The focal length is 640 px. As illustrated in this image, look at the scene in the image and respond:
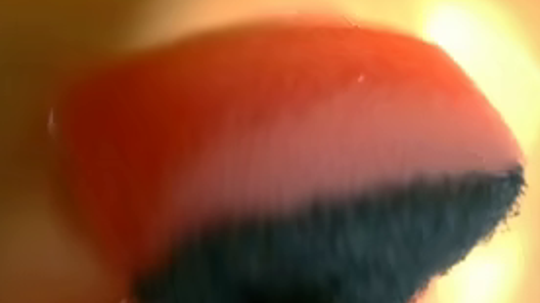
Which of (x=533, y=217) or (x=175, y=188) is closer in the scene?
(x=175, y=188)

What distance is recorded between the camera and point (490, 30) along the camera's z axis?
101 millimetres

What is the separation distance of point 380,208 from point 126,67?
0.127ft

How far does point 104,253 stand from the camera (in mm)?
90

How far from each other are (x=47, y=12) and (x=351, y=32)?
0.137ft

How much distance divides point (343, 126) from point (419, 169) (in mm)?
13

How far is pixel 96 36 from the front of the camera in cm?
8.1

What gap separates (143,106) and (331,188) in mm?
27

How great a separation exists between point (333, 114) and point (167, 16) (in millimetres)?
26

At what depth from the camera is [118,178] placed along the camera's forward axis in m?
0.08

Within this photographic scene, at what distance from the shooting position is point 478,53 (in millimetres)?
103

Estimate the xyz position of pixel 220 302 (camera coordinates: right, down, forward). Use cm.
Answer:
(-0.6, 1.9, 8.3)

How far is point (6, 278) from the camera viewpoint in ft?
0.29

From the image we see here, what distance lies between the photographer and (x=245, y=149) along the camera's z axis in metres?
0.08

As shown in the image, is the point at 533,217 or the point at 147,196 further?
the point at 533,217

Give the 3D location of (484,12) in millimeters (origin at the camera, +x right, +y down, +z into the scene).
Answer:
(34, -22, 99)

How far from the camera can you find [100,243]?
3.50 inches

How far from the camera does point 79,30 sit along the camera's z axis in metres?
0.08

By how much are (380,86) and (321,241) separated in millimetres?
24

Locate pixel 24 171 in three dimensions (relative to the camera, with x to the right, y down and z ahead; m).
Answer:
(-0.032, 0.002, 0.084)
